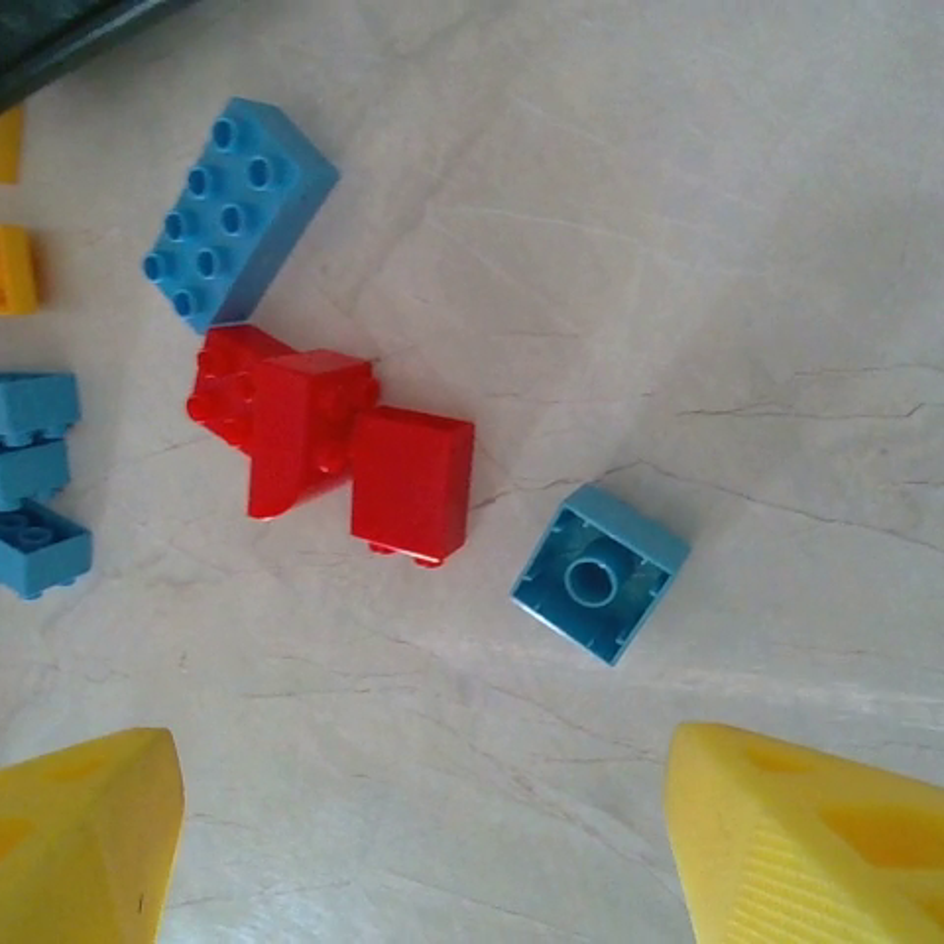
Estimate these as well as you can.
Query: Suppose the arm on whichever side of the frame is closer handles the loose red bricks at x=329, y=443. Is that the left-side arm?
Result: yes
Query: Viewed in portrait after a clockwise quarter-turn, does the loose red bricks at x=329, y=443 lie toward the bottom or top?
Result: top
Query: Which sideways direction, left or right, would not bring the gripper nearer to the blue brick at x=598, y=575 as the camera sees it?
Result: left
